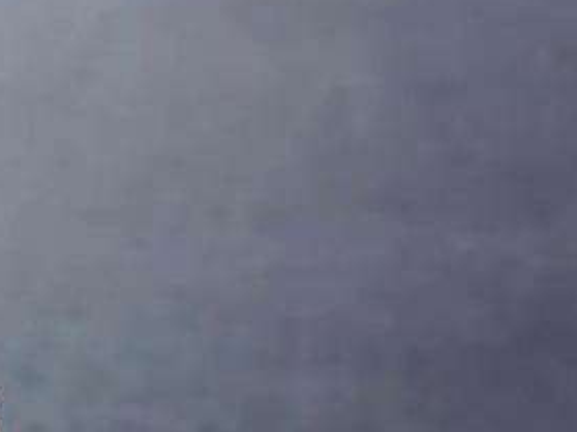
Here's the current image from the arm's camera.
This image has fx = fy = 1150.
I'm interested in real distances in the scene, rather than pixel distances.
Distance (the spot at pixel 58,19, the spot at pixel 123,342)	409 mm
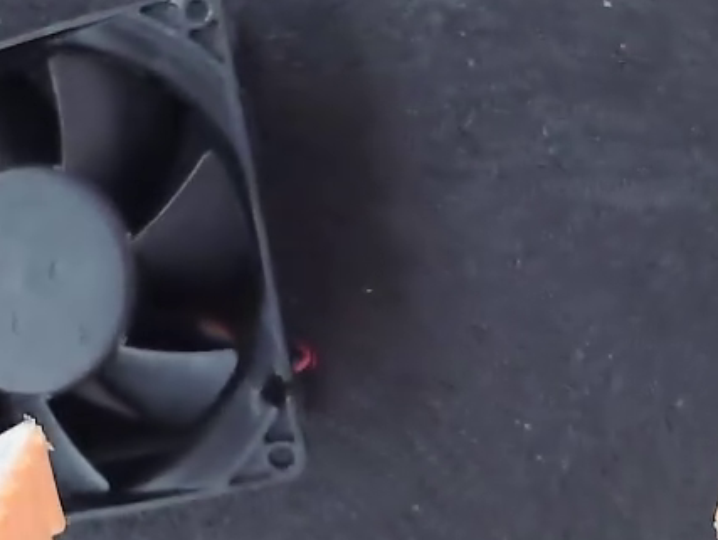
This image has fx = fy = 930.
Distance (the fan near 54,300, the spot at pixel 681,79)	141 mm
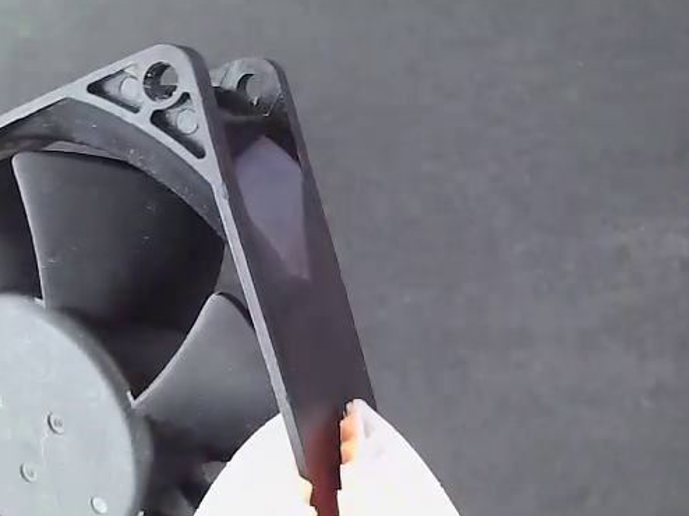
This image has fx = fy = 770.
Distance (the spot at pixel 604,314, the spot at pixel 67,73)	286 mm
